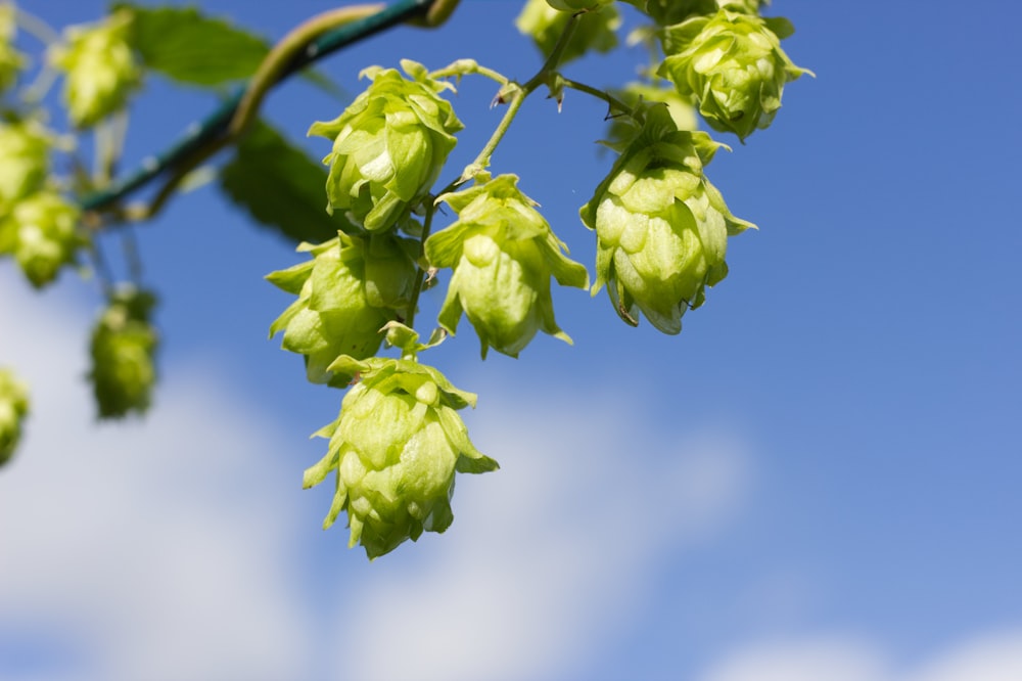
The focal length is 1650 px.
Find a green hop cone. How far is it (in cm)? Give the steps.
Pixel: (660, 225)
Opposite edges: (654, 325), (664, 106)
Size in the image = sqrt((664 - 654)**2 + (325 - 106)**2) = 219 px
Real size ~ 3.3 cm
Distance = focal length * real size / size in the image = 1650 * 3.3 / 219 = 24.9 cm
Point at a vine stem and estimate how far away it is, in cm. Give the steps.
Pixel: (494, 141)
Opposite edges: (405, 322), (576, 12)
Size in the image = sqrt((576 - 405)**2 + (322 - 12)**2) = 354 px
Real size ~ 5.7 cm
Distance = focal length * real size / size in the image = 1650 * 5.7 / 354 = 26.6 cm
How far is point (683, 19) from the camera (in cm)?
29.2
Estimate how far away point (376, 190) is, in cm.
25.8
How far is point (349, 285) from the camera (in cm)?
27.0
